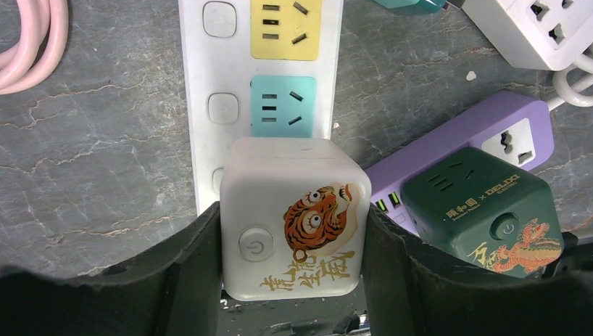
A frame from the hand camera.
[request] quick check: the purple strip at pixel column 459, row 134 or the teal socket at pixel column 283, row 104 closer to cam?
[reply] Looks like the teal socket.
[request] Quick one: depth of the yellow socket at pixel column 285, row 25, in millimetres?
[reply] Maybe 153 mm.
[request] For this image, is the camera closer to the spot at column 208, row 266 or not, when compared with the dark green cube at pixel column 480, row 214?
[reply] Yes
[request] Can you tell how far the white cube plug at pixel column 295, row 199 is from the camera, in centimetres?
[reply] Looks like 11 cm.
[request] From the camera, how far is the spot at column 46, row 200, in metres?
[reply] Somewhere near 0.20 m.
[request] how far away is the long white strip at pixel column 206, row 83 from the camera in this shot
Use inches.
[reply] Estimated at 6 in.
